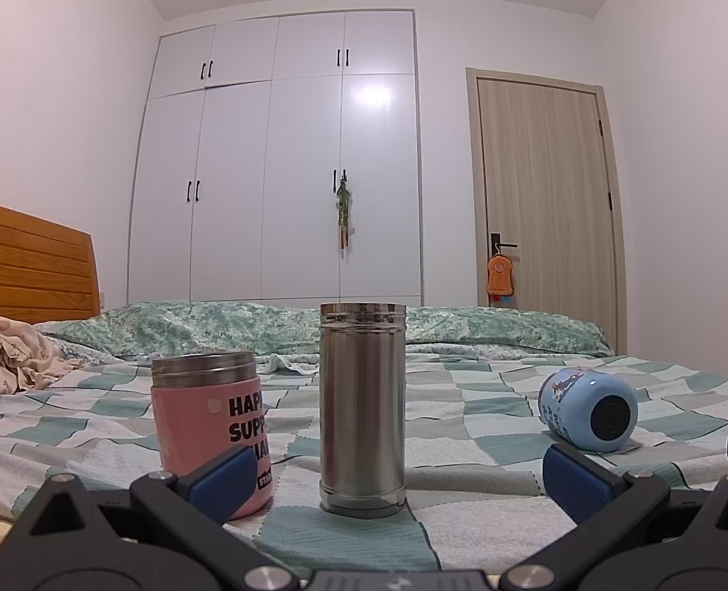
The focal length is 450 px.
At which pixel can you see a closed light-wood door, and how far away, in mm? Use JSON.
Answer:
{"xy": [547, 193], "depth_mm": 2381}

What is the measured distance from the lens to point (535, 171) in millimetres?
2390

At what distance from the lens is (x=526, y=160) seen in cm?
239.5

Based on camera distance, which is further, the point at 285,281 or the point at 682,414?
the point at 285,281

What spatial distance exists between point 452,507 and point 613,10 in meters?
3.150

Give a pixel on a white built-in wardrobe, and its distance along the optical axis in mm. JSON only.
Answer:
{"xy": [283, 165], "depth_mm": 2429}

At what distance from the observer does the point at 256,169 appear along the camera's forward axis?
2433mm

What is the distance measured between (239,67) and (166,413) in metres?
2.746

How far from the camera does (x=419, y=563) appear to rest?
0.202 m

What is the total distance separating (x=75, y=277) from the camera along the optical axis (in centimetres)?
179.8

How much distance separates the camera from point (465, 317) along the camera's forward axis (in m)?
1.210

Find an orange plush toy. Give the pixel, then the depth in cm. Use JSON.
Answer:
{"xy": [500, 278], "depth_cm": 231.4}

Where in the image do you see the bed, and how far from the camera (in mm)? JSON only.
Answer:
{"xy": [462, 416], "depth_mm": 568}

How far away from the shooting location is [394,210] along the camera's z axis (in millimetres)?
2396

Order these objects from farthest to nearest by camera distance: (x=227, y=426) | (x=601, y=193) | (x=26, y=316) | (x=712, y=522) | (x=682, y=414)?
(x=601, y=193) > (x=26, y=316) > (x=682, y=414) > (x=227, y=426) > (x=712, y=522)

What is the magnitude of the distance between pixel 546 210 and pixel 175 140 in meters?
2.216

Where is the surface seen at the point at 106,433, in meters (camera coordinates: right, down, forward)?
(-0.308, 0.153, 0.451)

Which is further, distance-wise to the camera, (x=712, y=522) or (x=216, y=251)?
(x=216, y=251)

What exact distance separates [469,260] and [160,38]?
2554mm

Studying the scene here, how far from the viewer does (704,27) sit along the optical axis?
1373mm

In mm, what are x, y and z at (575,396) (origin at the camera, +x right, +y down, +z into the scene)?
(202, 95, 390)

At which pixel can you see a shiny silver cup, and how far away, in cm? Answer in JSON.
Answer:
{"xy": [362, 409], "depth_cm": 29.1}
